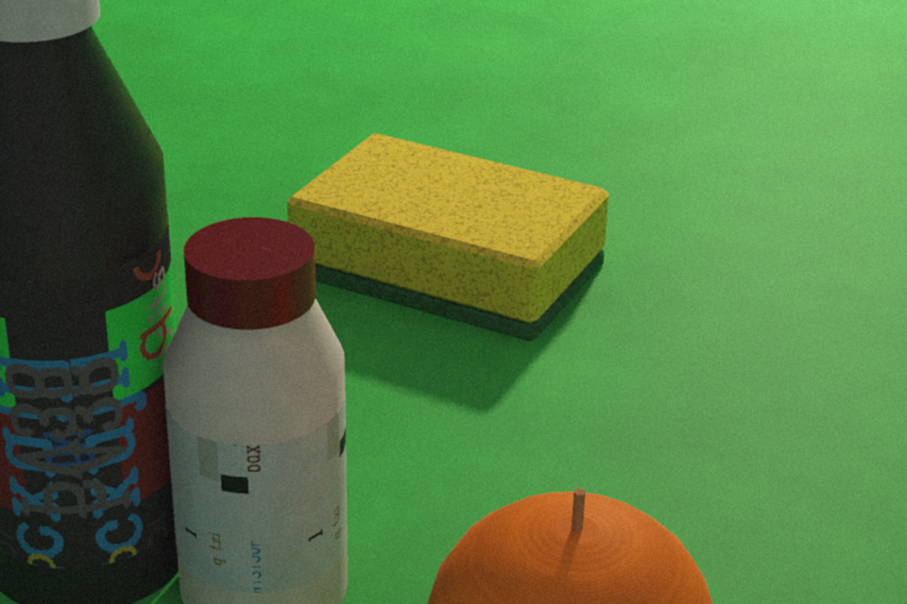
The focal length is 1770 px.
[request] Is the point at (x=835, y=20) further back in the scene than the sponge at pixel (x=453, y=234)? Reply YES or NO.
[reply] YES
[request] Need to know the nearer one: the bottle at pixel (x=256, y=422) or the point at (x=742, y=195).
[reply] the bottle at pixel (x=256, y=422)
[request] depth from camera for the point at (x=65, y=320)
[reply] 0.402 meters
